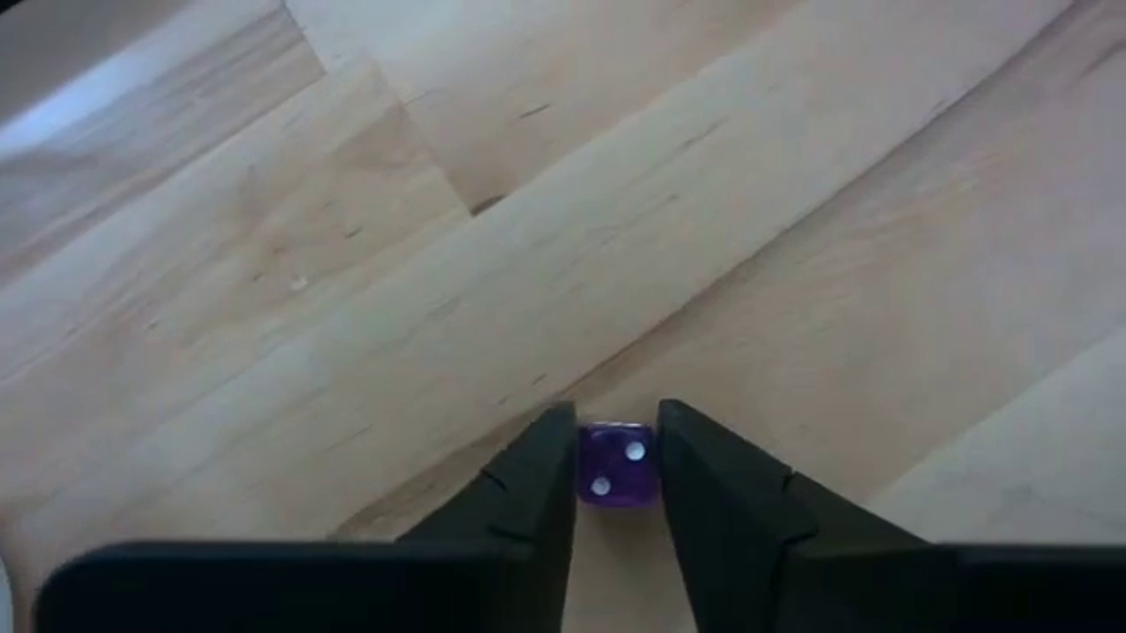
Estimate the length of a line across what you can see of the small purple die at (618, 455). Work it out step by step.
True size ≈ 1.4 cm
Edge pixels: (618, 422), (618, 505)
Size in the image = 505 - 422 = 83 px
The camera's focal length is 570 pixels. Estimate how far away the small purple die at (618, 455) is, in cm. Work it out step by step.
Distance from the camera = focal length × true size / size in the image = 570 × 1.4 / 83 = 9.6 cm
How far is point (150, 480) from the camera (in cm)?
10.8
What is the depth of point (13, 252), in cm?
11.2
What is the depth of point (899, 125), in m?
0.106
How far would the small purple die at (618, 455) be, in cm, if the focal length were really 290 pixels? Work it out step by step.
Distance from the camera = focal length × true size / size in the image = 290 × 1.4 / 83 = 4.9 cm
